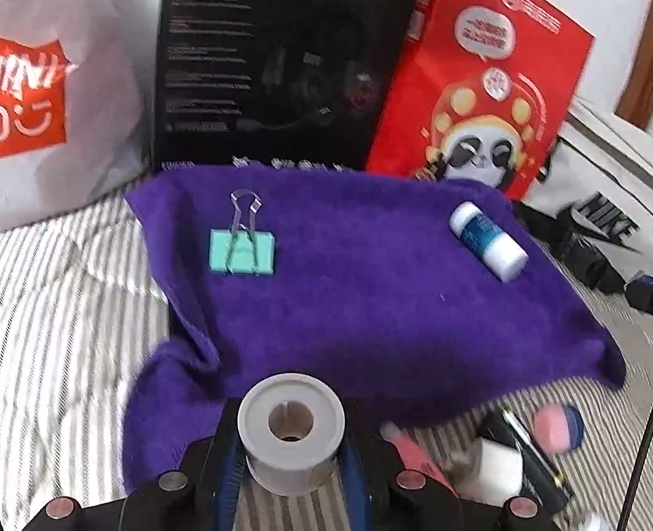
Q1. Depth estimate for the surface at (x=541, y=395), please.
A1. 23.9 cm.

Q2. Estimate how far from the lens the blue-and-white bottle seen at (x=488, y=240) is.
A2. 32.1 cm.

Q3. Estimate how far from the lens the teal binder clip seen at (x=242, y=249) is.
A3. 24.5 cm.

